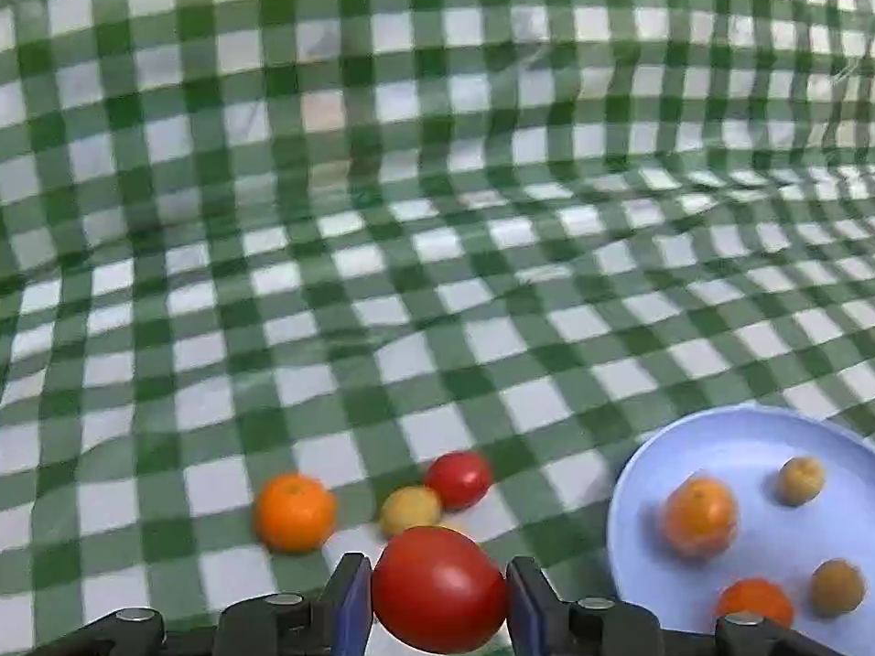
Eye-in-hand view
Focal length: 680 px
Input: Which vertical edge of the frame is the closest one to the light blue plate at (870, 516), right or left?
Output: right
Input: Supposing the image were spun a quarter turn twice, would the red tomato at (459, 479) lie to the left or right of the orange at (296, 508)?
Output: left
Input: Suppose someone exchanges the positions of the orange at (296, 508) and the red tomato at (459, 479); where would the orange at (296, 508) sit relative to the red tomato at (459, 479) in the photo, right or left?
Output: right
